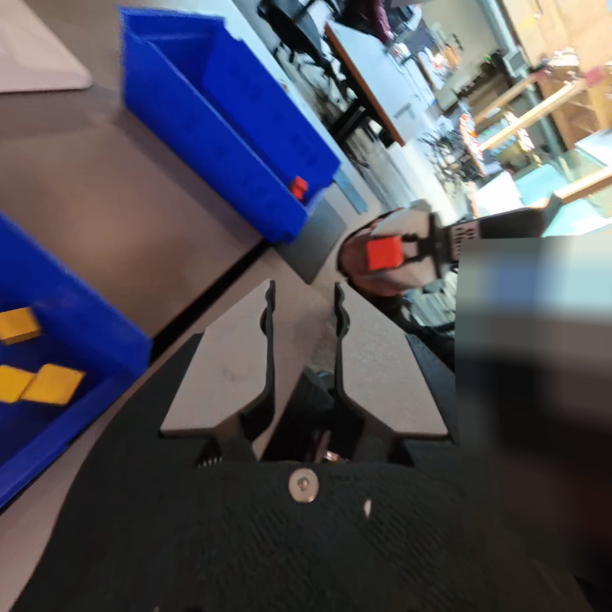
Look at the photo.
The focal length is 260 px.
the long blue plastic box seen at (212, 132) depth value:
32 cm.
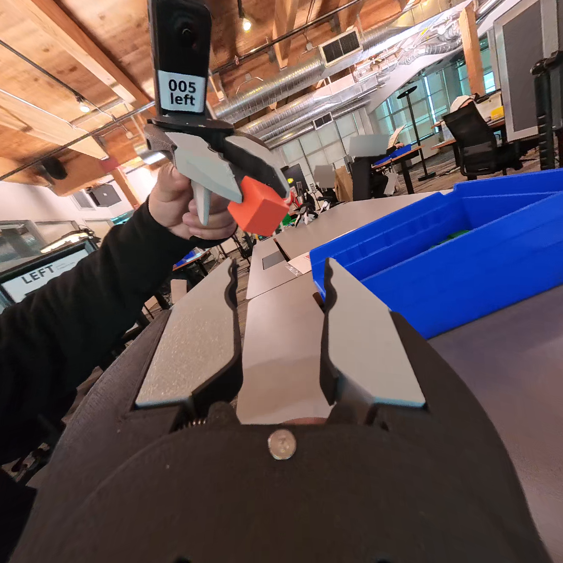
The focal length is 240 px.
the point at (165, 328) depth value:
8 cm.
